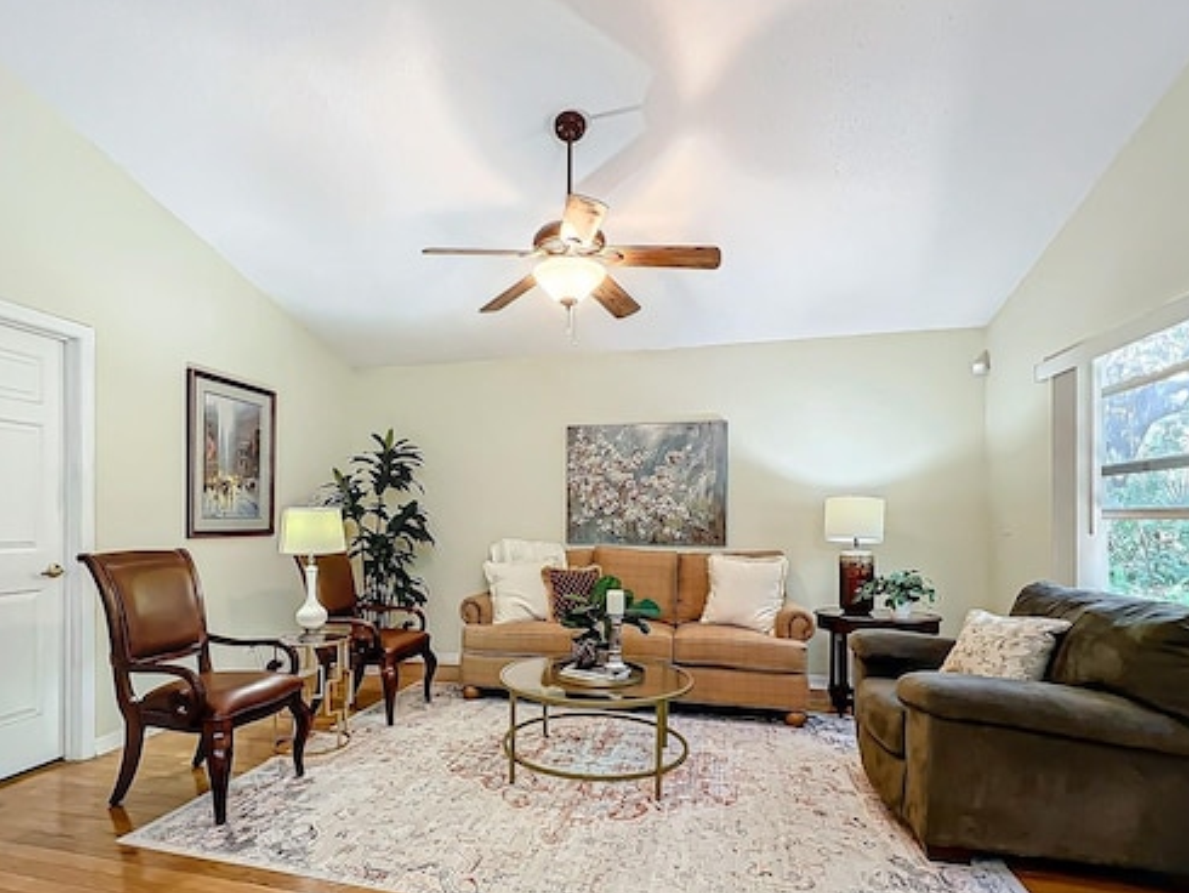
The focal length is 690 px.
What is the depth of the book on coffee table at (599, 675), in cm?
307.6
